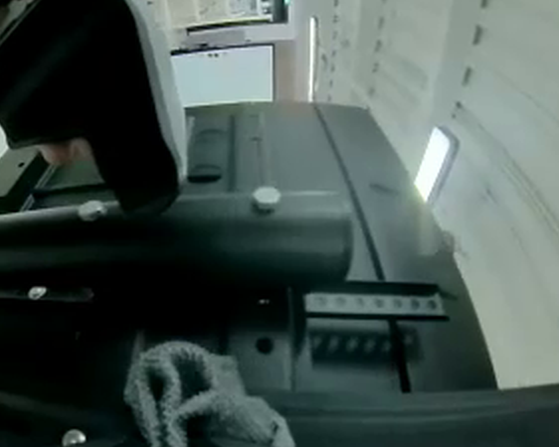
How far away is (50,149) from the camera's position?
0.346 ft

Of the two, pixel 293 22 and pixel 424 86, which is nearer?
pixel 424 86

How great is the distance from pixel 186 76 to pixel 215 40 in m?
2.779

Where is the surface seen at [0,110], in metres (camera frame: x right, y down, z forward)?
(-0.116, -0.059, 0.095)

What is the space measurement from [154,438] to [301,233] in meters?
0.109

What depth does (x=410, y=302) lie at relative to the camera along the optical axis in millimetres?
245

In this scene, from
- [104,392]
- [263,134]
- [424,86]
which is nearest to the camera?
[104,392]

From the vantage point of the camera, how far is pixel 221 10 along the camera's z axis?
13.081ft

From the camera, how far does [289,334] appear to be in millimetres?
155

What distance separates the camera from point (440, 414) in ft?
0.424

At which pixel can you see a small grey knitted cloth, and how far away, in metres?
(184, 440), 0.083 metres

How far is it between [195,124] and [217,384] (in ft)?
0.956

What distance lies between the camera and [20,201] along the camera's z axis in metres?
0.340

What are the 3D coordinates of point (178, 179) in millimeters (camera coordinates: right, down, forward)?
(-29, -13, 85)

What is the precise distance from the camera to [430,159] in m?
1.736

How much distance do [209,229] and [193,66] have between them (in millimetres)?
2285

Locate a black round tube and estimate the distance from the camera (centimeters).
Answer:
(90, 251), 13.0 centimeters

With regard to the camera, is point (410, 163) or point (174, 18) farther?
point (174, 18)

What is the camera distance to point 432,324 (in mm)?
279
